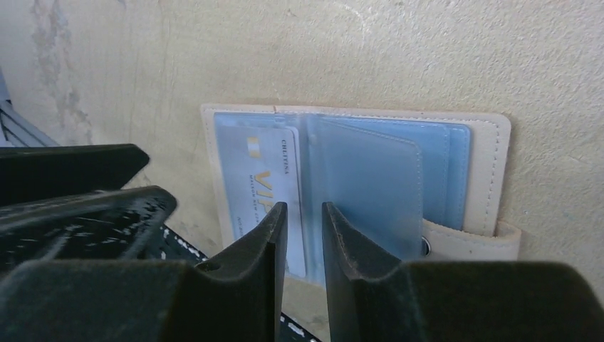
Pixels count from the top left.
- distance from camera to the point at 555,187 (mm): 102
- distance from camera to the point at 550,185 (mm): 103
- camera-to-point at 295,273 distance (mm): 181
- the point at 183,81 distance from viewpoint (mm): 198
- viewer distance to the point at 260,199 (mm): 179
- depth to the point at 209,65 (mm): 179
- direct distance the point at 183,81–the point at 209,65 (mm): 30
